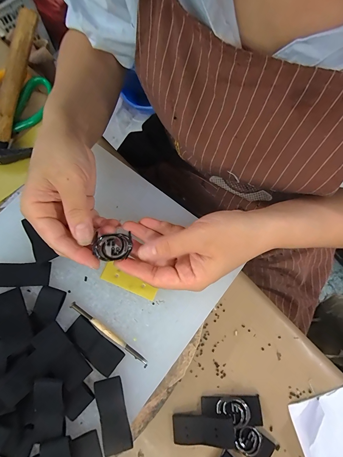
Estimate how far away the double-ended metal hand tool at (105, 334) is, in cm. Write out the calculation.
Edges: (71, 303), (146, 366)
True span parallel to the image plane ≈ 9.8 cm
Span in the image = √((146 - 71)² + (366 - 303)²) = 98 px
Focal length ≈ 240 px
Depth = focal length × true span / span in the image = 240 × 9.8 / 98 = 24.0 cm
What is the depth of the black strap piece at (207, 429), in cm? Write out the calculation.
Edges: (173, 428), (234, 433)
True span parallel to the image plane ≈ 6.3 cm
Span in the image = √((234 - 173)² + (433 - 428)²) = 61 px
Depth = focal length × true span / span in the image = 240 × 6.3 / 61 = 24.8 cm
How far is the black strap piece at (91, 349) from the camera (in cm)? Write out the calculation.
Edges: (70, 326), (116, 366)
True span parallel to the image plane ≈ 6.1 cm
Span in the image = √((116 - 70)² + (366 - 326)²) = 61 px
Depth = focal length × true span / span in the image = 240 × 6.1 / 61 = 24.0 cm
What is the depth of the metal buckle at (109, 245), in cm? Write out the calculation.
Edges: (91, 246), (132, 246)
True span parallel to the image plane ≈ 3.7 cm
Span in the image = 132 - 91 = 41 px
Depth = focal length × true span / span in the image = 240 × 3.7 / 41 = 21.7 cm
